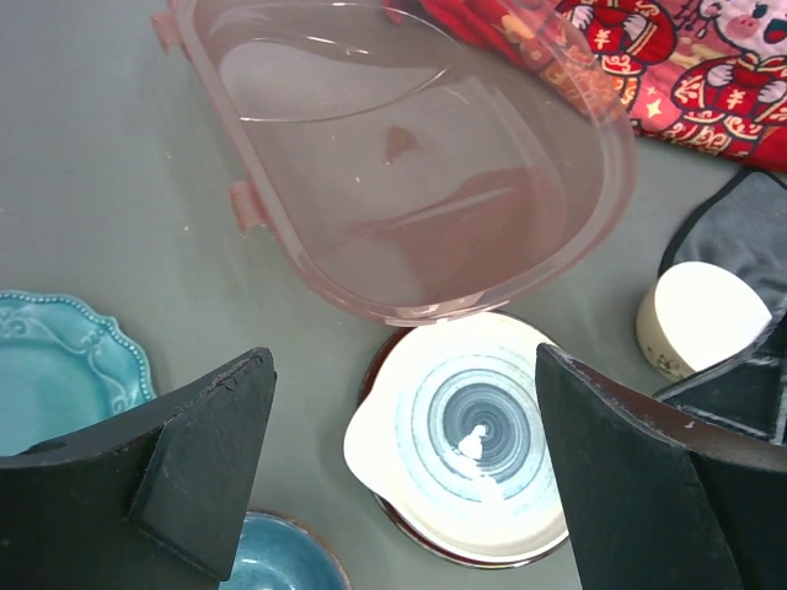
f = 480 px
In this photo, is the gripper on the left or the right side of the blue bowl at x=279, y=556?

right

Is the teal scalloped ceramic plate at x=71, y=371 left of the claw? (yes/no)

yes

